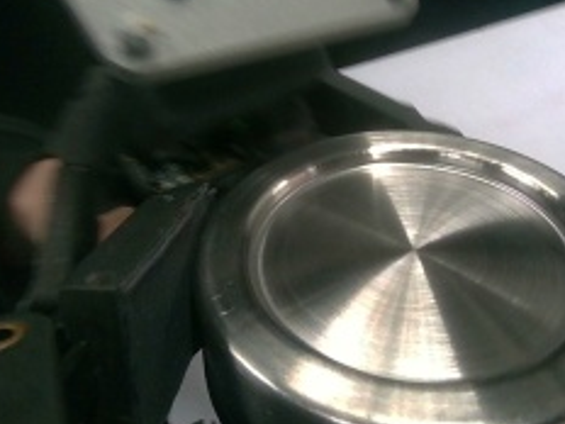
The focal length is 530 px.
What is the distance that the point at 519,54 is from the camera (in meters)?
0.471

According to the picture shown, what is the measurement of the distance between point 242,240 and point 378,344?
0.027m

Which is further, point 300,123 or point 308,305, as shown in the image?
point 300,123

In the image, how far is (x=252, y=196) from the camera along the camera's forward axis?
3.60 inches

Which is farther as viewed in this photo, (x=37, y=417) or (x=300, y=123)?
(x=300, y=123)

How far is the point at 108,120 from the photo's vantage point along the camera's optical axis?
0.132 m

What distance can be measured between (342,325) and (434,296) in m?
0.015

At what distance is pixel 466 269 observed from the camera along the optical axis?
7.9 cm

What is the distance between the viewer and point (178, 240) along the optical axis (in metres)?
0.081

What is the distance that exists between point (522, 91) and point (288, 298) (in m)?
0.421

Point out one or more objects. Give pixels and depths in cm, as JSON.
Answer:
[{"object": "metal lid", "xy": [417, 257], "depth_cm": 8.2}]

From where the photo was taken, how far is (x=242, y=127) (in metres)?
0.134

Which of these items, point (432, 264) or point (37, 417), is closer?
point (37, 417)

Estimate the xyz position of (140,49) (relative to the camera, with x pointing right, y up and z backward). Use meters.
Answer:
(-0.022, 0.025, -0.084)

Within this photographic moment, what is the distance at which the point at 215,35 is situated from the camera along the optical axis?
89mm

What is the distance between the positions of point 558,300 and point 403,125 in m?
0.086

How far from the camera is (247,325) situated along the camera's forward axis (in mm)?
75

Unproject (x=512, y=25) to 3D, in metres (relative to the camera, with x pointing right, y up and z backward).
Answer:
(0.241, 0.196, -0.518)
